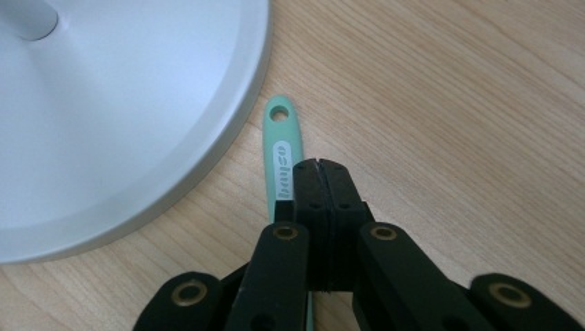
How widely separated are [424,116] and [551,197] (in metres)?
0.055

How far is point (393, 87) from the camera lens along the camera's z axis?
12.7cm

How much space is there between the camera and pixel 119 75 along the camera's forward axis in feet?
0.417

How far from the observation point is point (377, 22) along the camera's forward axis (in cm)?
13.6

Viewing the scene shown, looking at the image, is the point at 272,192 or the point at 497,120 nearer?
the point at 272,192

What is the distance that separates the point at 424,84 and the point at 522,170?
0.050 meters

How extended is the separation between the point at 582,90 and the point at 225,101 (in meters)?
0.144

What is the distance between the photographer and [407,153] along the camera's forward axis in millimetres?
120

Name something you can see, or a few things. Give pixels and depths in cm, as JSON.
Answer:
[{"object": "mint-green tool handle", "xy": [283, 141], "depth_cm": 11.1}]

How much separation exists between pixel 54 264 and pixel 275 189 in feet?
0.322

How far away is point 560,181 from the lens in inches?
4.42

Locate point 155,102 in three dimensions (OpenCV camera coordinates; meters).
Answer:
(-0.056, -0.026, 0.123)

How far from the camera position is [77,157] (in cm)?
11.9

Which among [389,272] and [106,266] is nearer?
[389,272]

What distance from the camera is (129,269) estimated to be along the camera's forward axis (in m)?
0.116

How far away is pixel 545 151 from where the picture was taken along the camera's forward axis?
0.115 meters

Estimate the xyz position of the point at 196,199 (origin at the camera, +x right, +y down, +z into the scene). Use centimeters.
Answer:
(-3.9, 1.4, 12.2)
